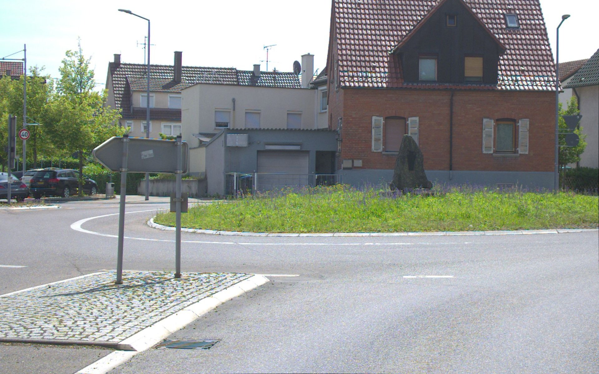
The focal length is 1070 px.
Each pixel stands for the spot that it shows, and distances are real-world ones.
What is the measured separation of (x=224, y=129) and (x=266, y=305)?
153ft

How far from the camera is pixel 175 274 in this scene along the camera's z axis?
13.7 m

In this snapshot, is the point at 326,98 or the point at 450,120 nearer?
the point at 450,120

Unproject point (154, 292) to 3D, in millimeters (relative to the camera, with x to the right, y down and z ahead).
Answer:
(-1569, 1191, 11723)

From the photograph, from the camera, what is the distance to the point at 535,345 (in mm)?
8658

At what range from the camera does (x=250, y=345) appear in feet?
29.1

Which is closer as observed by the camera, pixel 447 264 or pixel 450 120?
pixel 447 264

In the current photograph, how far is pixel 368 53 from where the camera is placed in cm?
4692

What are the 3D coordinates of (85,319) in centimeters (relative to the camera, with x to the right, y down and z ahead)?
(-192, 123, 970)

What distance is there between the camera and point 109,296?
11.3 metres

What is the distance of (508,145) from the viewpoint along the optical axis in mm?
46367

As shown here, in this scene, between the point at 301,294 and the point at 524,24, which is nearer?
the point at 301,294

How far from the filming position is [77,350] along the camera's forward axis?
8.53 m

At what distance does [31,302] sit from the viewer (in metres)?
10.9

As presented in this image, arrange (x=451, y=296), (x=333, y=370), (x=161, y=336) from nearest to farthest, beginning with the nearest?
(x=333, y=370)
(x=161, y=336)
(x=451, y=296)

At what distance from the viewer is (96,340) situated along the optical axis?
8811 millimetres

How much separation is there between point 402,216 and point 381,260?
709cm

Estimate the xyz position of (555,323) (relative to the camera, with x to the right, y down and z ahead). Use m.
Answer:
(2.36, 1.28, 9.79)

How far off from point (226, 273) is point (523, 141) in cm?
3432

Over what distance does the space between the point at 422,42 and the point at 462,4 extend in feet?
7.75

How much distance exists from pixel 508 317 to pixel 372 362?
2687mm

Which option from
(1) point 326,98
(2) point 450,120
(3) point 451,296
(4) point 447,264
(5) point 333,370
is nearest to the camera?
(5) point 333,370

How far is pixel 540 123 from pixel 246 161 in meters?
13.0
